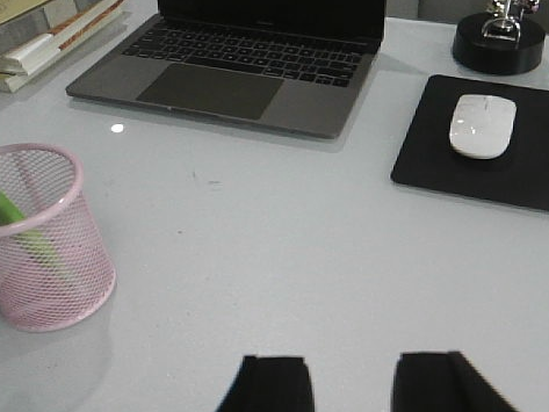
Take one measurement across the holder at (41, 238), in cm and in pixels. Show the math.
Real size ≈ 12.8 cm
Edges: (1, 148), (64, 327)
Size in the image = √((64 − 1)² + (327 − 148)²) = 190 px
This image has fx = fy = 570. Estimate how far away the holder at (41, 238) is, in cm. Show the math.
Distance = focal length × real size ÷ size in the image = 570 × 12.8 ÷ 190 = 38.4 cm
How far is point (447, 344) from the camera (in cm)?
39.7
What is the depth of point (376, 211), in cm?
49.5
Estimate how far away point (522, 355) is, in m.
0.391
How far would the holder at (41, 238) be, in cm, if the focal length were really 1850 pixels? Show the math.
Distance = focal length × real size ÷ size in the image = 1850 × 12.8 ÷ 190 = 124.6 cm
